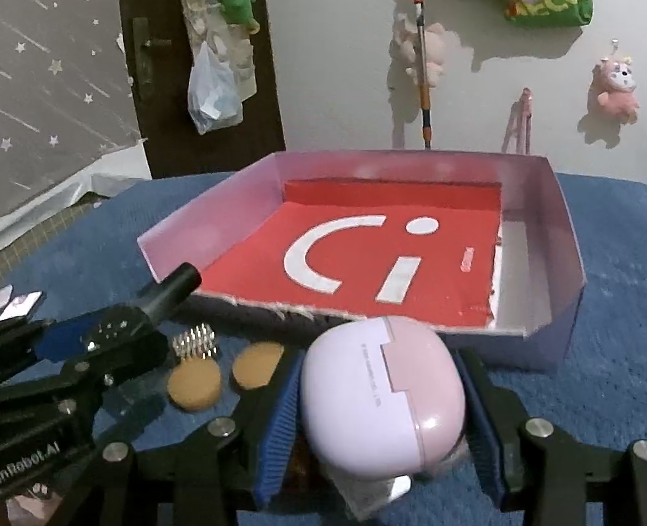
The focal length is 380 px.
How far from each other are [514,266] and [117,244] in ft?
1.592

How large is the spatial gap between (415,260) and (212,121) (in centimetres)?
101.6

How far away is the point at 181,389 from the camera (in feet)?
0.710

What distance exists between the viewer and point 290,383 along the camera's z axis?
9.6 cm

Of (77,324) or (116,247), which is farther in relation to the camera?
(116,247)

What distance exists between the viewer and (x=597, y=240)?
0.296 m

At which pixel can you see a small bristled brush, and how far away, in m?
(197, 342), 0.246 m

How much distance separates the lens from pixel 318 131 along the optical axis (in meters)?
1.633

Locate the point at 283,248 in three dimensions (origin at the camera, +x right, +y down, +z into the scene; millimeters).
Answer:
(-40, -14, 377)

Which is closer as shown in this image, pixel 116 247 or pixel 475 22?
pixel 116 247

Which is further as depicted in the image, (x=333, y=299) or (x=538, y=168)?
(x=538, y=168)

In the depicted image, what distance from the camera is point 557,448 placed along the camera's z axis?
58 millimetres

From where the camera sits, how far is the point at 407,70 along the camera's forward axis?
4.072ft

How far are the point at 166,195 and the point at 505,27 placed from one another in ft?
4.167

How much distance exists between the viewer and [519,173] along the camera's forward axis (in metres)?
0.333

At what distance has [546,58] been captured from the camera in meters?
1.056

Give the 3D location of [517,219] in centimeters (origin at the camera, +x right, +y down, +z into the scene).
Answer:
(20.0, -4.5, 35.1)

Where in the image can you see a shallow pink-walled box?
(543, 216)

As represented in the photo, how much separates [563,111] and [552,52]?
0.240 metres
